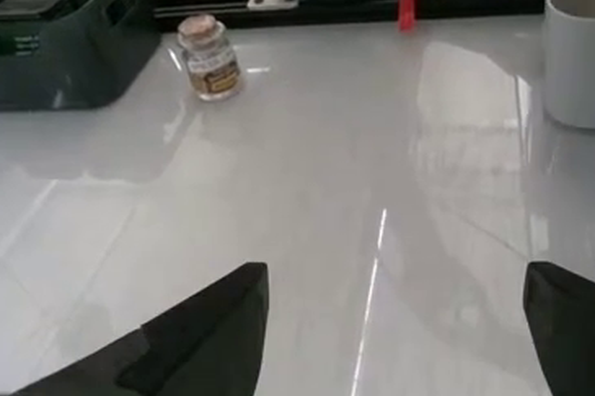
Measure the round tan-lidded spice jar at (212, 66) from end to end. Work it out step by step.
True size ≈ 6.7 cm
Opposite edges: (197, 14), (222, 99)
Size in the image = √((222 - 197)² + (99 - 14)²) = 89 px
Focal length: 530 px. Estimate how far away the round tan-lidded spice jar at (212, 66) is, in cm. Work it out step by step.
Distance = focal length × true size / size in the image = 530 × 6.7 / 89 = 39.9 cm
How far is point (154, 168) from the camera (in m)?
0.38
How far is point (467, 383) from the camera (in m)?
0.24
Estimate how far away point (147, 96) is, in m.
0.45
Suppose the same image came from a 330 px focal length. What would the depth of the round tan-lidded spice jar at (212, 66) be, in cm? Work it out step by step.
Distance = focal length × true size / size in the image = 330 × 6.7 / 89 = 24.8 cm
